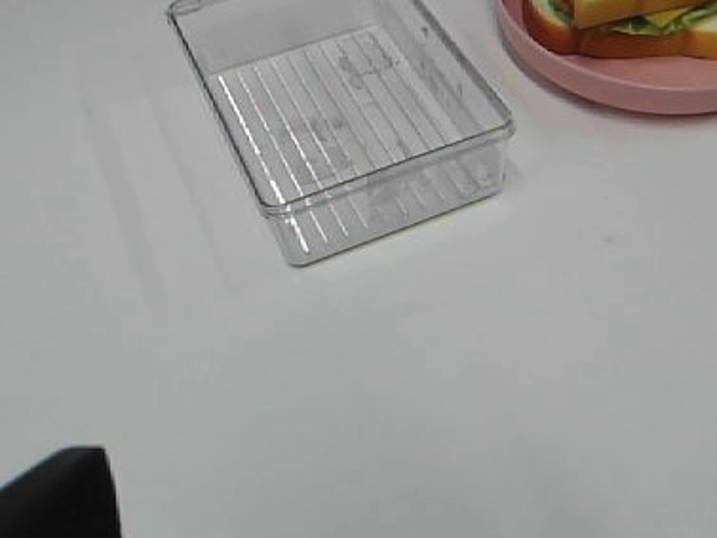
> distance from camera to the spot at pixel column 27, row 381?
45.2 centimetres
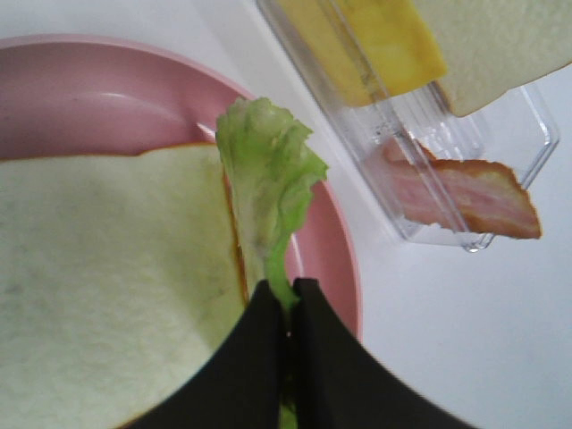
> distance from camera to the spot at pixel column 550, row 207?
38.6 centimetres
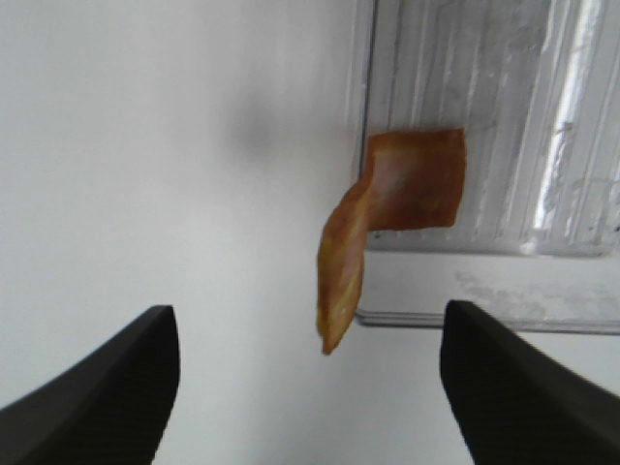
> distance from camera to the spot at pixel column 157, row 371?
10.4 centimetres
